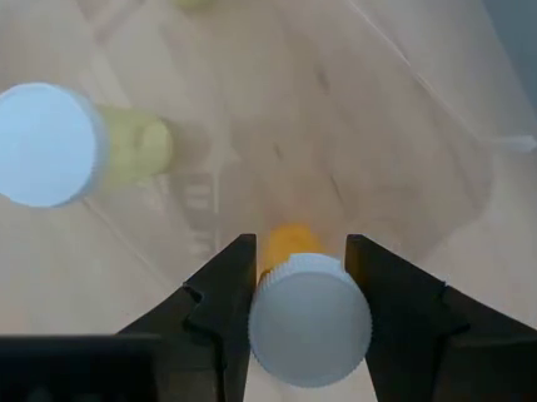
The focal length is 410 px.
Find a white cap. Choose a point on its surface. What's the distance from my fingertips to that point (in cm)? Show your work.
Where the fingertips would meet: at (307, 250), depth ≈ 10.9 cm
White cap: at (307, 319), depth ≈ 8.2 cm
Forward = object depth − fingertip depth = 8.2 − 10.9 = -2.7 cm
Right of the fingertips ≈ -0.3 cm
Down from the fingertips ≈ 0.9 cm
Total distance = √(forward² + right² + down²) = √((-2.7)² + (-0.3)² + 0.9²) = 2.9 cm
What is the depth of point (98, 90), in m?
0.152
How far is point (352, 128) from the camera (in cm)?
14.8
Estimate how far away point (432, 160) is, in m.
0.148
